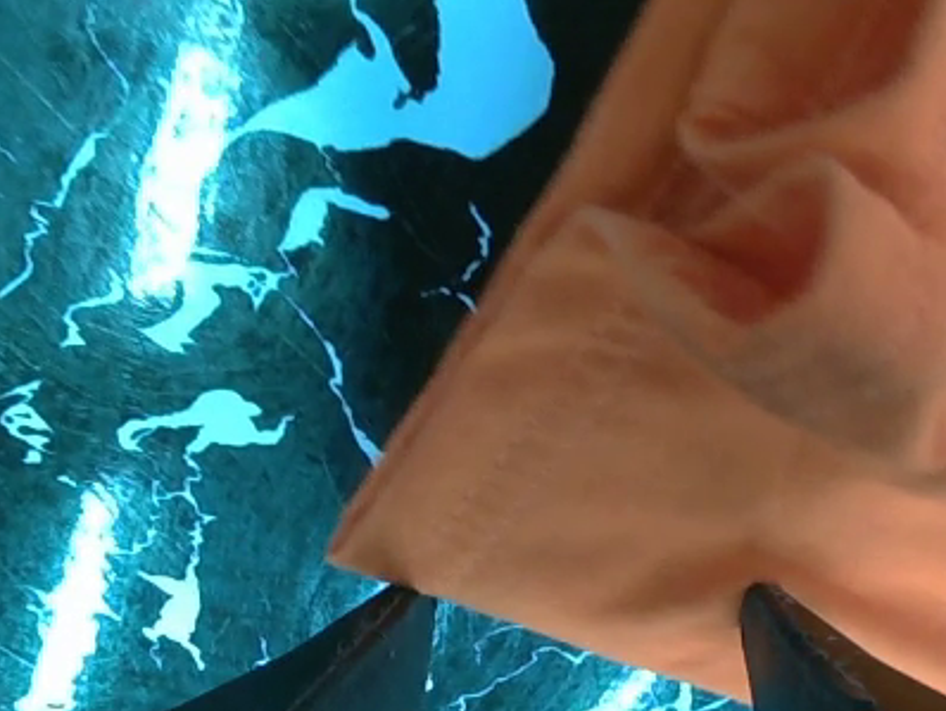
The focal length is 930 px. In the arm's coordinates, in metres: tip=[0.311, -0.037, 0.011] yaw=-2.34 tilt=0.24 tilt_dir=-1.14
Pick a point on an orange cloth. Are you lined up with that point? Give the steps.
Orange cloth: pixel (918, 300)
Where the gripper would land: (580, 599)
Offset right in the image ≈ 0.044 m
Offset up in the image ≈ 0.052 m
Image right, in the arm's axes = (cos(yaw), sin(yaw)) = (cos(-2.34), sin(-2.34)) = (-0.696, -0.718)
Image up, in the arm's axes = (-sin(yaw), cos(yaw)) = (0.718, -0.696)
Move = offset right × image right + offset up × image up = 0.044 × (-0.696, -0.718) + 0.052 × (0.718, -0.696) = (0.007, -0.068) m
Goal = tip + move = (0.311, -0.037) + (0.007, -0.068) = (0.318, -0.105) m
Length of the move = √(0.007² + (-0.068)²) = 0.068 m
Lined up (within 0.02 m)? 0.068 ≥ 0.02, so no
